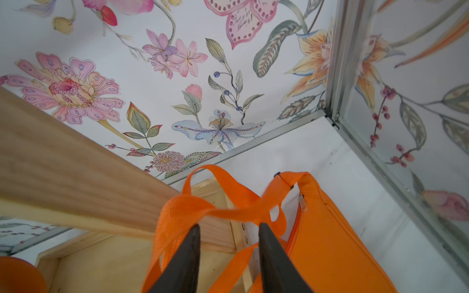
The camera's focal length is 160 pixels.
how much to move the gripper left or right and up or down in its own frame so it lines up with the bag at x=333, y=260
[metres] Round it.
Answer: It's 0.16m right and 0.18m down in the gripper's frame.
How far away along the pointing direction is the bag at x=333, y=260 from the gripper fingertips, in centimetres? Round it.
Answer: Around 9cm forward.
